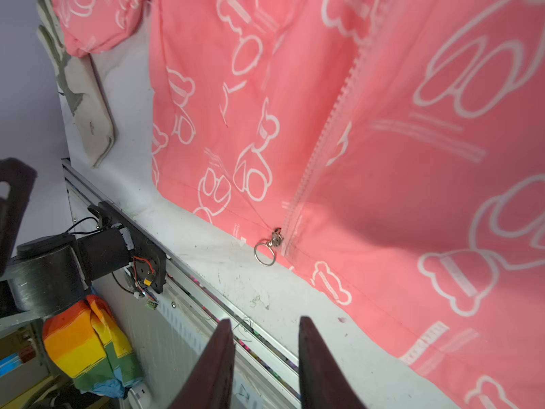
in the picture how much farther away pixel [134, 52] is than pixel [529, 286]
(Unit: m) Just the number. Answer: 0.143
How far away from the viewer does pixel [415, 225] sit? (Unit: m) Just the number. Answer: 0.120
Depth of pixel [310, 21] from the viewer? (Unit: m) Just the number. Answer: 0.112
